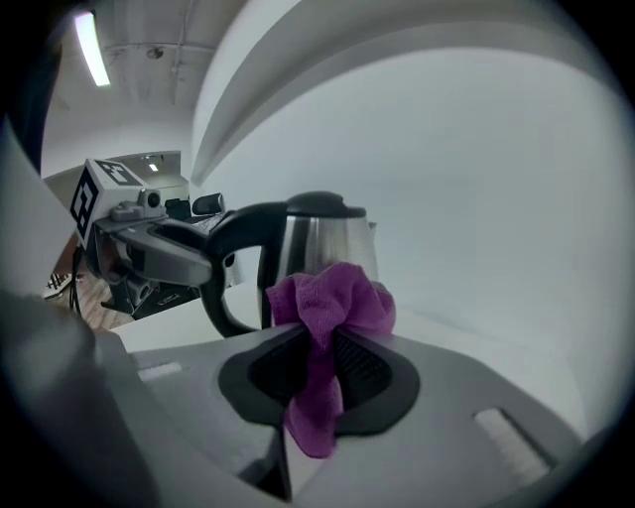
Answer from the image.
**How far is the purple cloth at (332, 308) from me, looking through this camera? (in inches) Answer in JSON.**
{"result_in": 4.0}

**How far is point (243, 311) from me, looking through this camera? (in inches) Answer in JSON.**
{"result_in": 10.6}

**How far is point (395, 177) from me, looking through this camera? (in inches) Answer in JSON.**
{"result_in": 9.1}

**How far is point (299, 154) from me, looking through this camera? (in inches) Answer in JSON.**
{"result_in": 14.5}

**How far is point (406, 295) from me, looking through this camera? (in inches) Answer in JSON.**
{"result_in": 10.8}

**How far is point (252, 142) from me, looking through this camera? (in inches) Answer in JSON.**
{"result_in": 20.4}

